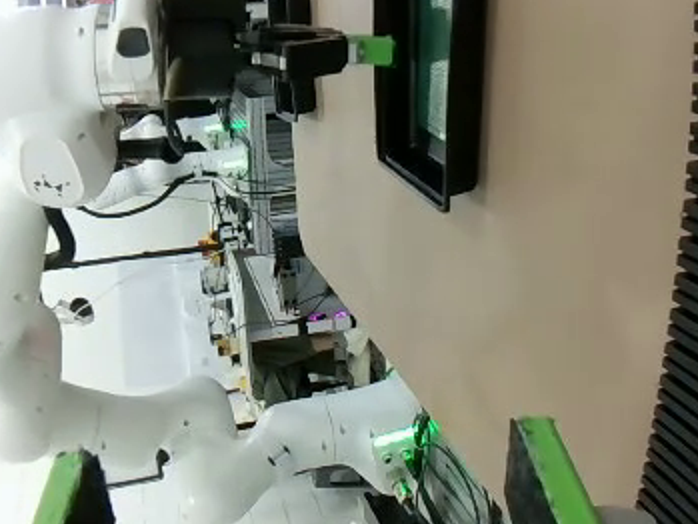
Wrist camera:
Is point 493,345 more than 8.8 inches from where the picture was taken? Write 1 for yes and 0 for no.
1
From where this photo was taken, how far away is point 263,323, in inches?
115.3 inches.
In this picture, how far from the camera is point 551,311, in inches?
17.1 inches.
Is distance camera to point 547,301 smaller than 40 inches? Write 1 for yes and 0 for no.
1
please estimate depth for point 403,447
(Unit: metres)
1.074 metres.
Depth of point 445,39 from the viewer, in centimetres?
51.9 centimetres.
